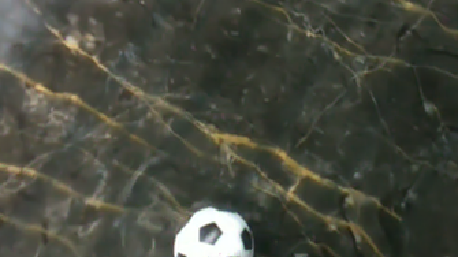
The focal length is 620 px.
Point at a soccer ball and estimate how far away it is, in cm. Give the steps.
Pixel: (213, 238)
Edge pixels: (175, 240), (253, 243)
Apparent span = sqrt((253 - 175)^2 + (243 - 240)^2) = 78 px
Real span: about 3.4 cm
Depth = focal length * real span / apparent span = 620 * 3.4 / 78 = 27.0 cm
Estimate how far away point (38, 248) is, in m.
0.283
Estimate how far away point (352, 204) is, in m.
0.307
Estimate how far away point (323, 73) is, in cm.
30.9
